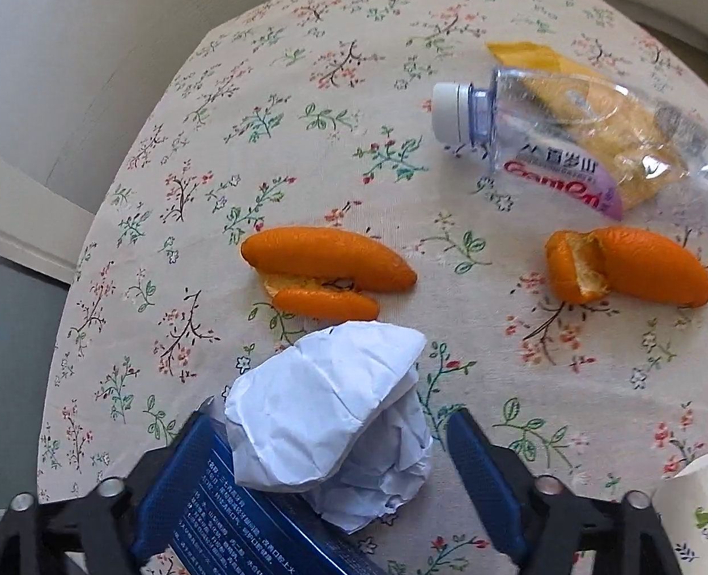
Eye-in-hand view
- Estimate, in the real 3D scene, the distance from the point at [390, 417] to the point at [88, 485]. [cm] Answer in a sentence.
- Between the point at [390, 417] and the point at [88, 485], the distance is 25.3 cm.
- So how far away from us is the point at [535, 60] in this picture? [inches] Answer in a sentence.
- Looking through the camera, the point at [535, 60] is about 6.6 in away.
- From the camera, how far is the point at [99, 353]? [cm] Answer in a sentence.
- From the lens, the point at [99, 353] is about 21.5 cm away.
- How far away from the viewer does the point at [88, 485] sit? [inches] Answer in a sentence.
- The distance between the lens and the point at [88, 485] is 7.1 in.
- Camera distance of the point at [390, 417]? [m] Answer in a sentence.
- Seen from the camera, the point at [390, 417] lies at a depth of 0.112 m.
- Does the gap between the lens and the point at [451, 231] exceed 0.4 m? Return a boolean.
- False
